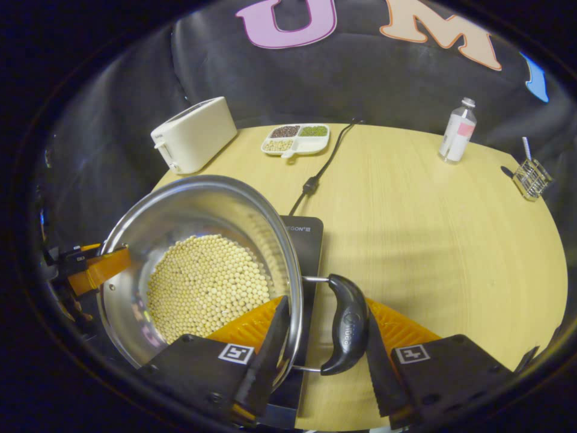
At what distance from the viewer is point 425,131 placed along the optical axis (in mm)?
433

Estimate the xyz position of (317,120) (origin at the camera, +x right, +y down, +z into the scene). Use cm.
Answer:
(7.4, -33.4, 52.3)

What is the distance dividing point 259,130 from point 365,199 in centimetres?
41.6

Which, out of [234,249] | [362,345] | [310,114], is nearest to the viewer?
[362,345]

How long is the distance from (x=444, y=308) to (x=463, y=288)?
0.047 m

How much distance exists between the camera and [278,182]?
35.7 centimetres

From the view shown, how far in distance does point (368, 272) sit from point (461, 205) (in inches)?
9.40

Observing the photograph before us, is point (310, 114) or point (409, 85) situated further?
point (310, 114)

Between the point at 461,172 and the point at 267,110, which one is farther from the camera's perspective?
the point at 267,110

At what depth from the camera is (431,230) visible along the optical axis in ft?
0.775

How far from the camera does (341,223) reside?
0.278 m

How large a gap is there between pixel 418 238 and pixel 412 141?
0.340m

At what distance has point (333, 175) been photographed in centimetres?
34.9

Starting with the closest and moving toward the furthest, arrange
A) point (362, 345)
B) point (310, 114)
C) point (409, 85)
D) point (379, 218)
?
point (362, 345), point (379, 218), point (409, 85), point (310, 114)

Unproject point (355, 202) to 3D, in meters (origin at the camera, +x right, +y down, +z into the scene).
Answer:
(0.107, -0.025, 0.298)

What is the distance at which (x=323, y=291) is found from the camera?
21.1 cm

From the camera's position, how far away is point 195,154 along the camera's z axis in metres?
0.386

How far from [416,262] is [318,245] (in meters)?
0.143

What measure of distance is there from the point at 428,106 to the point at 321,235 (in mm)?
537

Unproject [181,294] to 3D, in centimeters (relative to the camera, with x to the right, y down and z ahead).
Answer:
(-13.8, 10.5, 19.6)

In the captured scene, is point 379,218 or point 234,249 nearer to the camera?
point 234,249

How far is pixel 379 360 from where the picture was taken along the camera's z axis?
0.057m

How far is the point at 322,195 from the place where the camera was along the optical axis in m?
0.322
